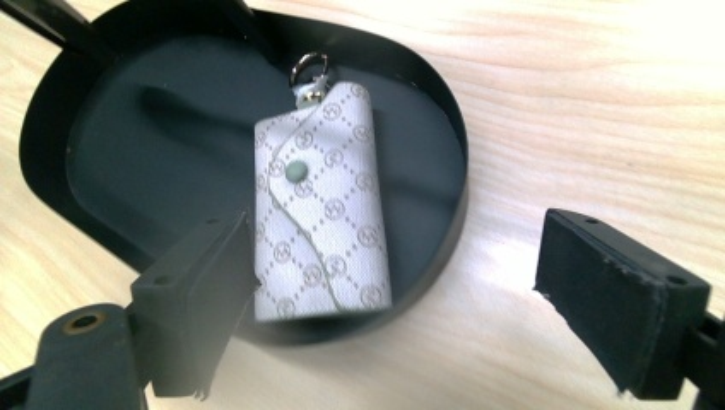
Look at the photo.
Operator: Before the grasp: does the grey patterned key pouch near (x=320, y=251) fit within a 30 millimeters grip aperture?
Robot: No
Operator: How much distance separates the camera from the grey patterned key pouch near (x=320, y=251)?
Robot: 0.158 meters
